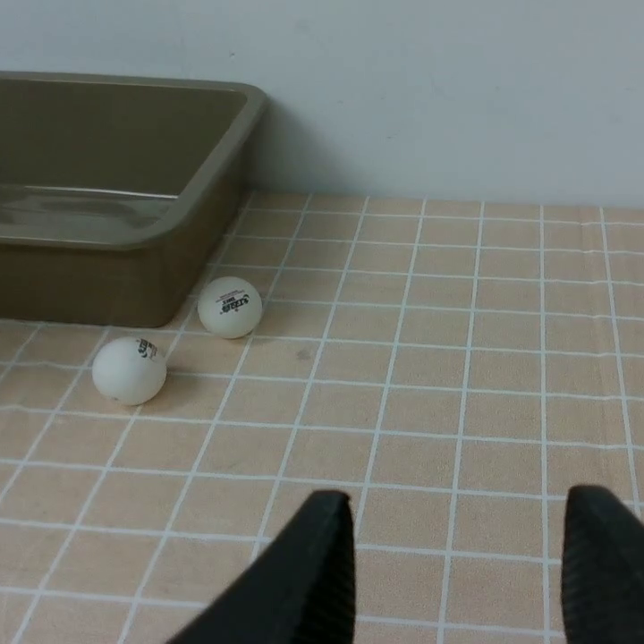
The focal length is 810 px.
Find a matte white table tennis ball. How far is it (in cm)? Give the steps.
Pixel: (230, 307)
Opposite edges: (198, 297), (259, 317)
Apparent span = √((259 − 198)² + (317 − 297)²) = 64 px
Real span ≈ 4.0 cm
Depth = focal length × real span / apparent span = 810 × 4.0 / 64 = 50.6 cm
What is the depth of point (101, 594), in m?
0.39
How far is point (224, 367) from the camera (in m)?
0.51
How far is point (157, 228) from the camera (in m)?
0.47
